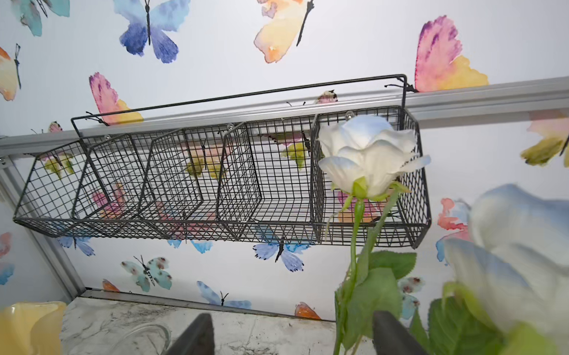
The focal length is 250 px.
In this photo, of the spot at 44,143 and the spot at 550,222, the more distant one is the spot at 44,143.
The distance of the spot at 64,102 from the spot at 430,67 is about 64 cm.
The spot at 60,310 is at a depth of 31 cm.
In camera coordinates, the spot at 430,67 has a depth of 34 cm.
